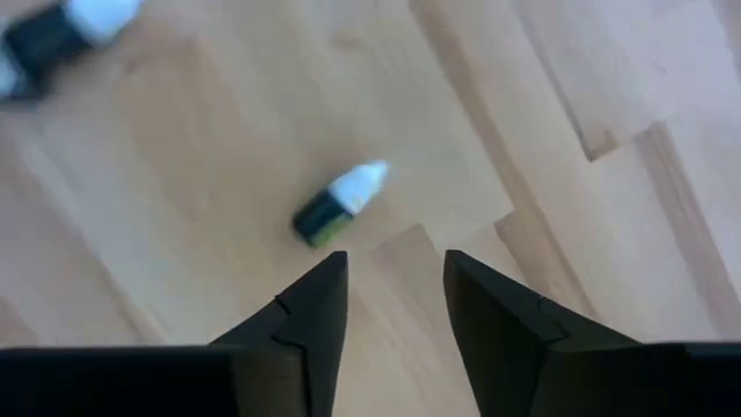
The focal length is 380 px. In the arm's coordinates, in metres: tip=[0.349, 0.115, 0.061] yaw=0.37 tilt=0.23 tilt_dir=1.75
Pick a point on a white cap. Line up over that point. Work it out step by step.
White cap: pixel (359, 184)
Where the gripper would land: (384, 225)
Offset right in the picture ≈ -0.012 m
Offset up in the picture ≈ 0.020 m
Picture right, in the arm's axes = (cos(yaw), sin(yaw)) = (cos(0.37), sin(0.37)) = (0.932, 0.362)
Picture up, in the arm's axes = (-sin(yaw), cos(yaw)) = (-0.362, 0.932)
Move = offset right × picture right + offset up × picture up = -0.012 × (0.932, 0.362) + 0.020 × (-0.362, 0.932) = (-0.018, 0.014) m
Target = tip + move = (0.349, 0.115) + (-0.018, 0.014) = (0.331, 0.129) m
Distance to move = √((-0.018)² + 0.014²) = 0.023 m
Lined up already (within 0.02 m)? 0.023 ≥ 0.02, so no
